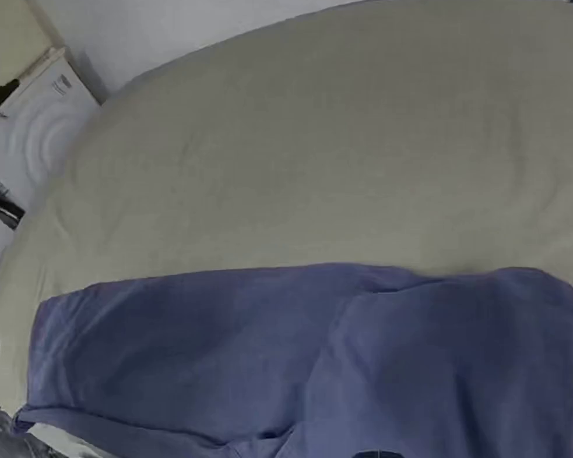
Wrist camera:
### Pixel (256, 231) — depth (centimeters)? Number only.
35

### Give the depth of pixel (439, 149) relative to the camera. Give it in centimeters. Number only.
32

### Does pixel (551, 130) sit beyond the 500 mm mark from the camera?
nope

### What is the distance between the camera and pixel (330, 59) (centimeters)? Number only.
57

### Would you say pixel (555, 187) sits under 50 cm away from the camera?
yep

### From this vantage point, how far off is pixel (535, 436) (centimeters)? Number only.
11

